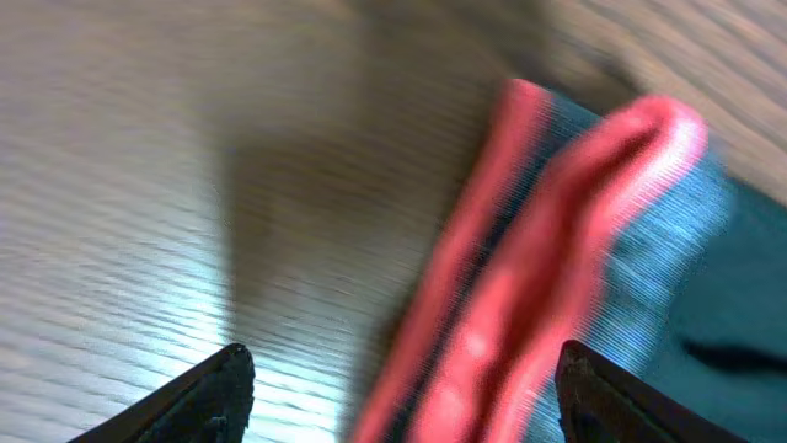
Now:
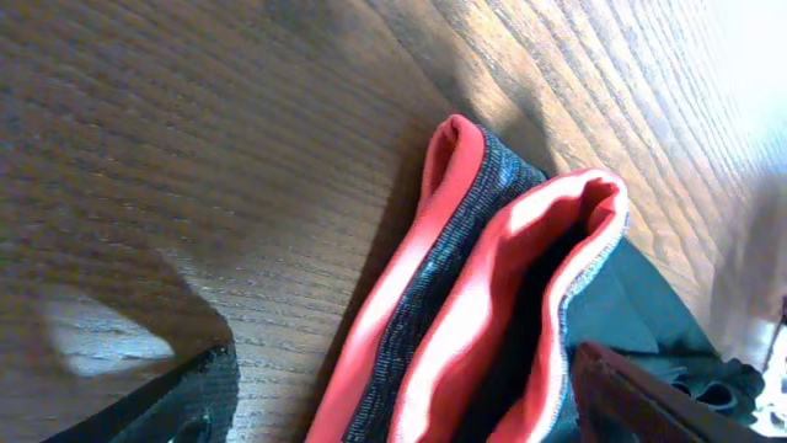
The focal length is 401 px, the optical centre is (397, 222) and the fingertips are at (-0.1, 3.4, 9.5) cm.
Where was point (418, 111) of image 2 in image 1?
[486, 83]
